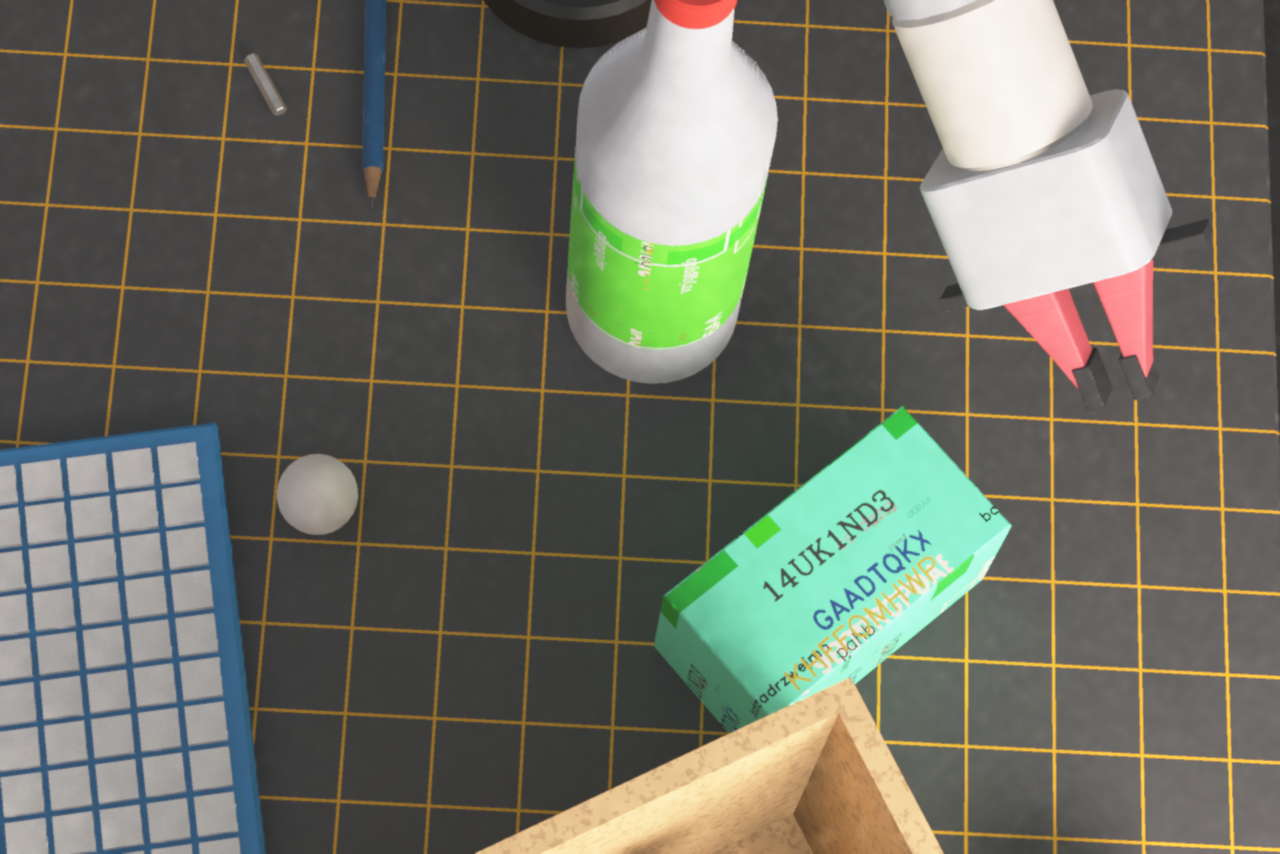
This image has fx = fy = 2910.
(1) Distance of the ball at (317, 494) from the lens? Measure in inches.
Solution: ~47.6 inches.
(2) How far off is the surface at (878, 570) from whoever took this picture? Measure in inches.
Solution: ~45.9 inches.
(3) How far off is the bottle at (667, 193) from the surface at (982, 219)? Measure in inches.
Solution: ~5.0 inches.
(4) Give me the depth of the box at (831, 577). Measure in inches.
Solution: ~45.9 inches.
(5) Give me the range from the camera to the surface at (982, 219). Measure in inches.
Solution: ~44.4 inches.
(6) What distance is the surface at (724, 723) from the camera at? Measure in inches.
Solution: ~47.7 inches.
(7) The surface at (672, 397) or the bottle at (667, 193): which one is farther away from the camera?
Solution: The surface at (672, 397).
